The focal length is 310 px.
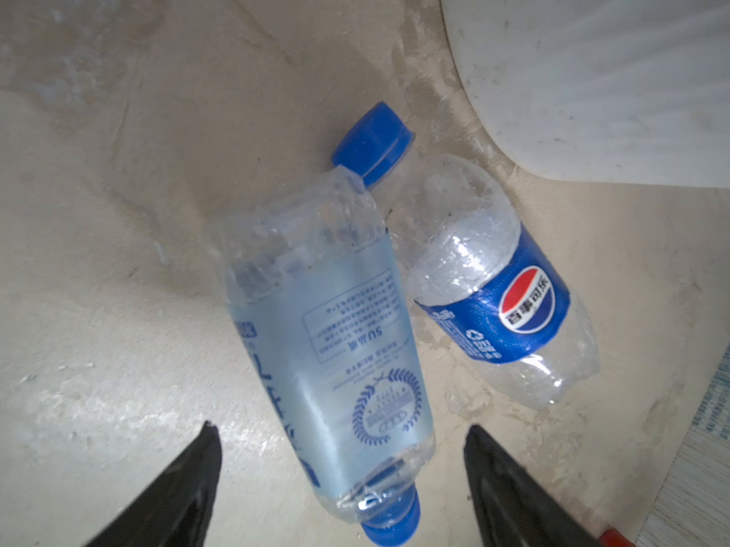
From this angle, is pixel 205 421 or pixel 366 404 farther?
pixel 205 421

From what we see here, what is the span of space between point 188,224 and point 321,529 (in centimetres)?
17.7

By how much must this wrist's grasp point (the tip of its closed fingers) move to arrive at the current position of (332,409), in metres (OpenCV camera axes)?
(-0.003, -0.008, 0.003)

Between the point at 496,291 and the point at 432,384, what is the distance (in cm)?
9.8

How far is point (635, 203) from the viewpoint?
0.265m

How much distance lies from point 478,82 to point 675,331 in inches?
14.76

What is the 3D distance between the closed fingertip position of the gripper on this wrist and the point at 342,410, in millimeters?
8

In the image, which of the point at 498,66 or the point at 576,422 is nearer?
the point at 498,66

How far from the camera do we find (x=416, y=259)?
11.8 centimetres

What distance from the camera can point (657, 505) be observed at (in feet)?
1.620

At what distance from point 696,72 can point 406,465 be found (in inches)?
5.94

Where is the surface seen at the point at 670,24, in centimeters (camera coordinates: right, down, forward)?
(8.5, -6.5, 9.1)

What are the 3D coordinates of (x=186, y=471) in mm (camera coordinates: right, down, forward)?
(-44, 45, 73)

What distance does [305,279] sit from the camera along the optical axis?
0.281 feet

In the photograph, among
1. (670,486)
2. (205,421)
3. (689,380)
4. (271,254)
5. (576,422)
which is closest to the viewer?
(271,254)

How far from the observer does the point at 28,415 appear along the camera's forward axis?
0.342ft

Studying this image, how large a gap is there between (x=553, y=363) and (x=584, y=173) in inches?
3.83

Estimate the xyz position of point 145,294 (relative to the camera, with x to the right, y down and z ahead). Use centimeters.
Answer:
(-8.5, 0.8, 11.3)

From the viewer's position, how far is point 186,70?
104 millimetres

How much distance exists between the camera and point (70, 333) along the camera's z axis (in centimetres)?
10.5

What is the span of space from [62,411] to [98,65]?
11.7 cm

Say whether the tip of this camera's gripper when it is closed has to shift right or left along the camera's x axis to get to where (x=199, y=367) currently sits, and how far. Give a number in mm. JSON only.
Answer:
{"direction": "left", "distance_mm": 64}

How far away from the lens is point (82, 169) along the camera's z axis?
9.6cm

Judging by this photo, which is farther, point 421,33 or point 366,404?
point 421,33

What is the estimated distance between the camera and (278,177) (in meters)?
0.127

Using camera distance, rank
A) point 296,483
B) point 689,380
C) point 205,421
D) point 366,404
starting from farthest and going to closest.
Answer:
point 689,380
point 296,483
point 205,421
point 366,404

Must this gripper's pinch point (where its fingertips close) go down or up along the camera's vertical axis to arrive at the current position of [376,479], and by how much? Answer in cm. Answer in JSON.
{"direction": "down", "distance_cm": 2.4}
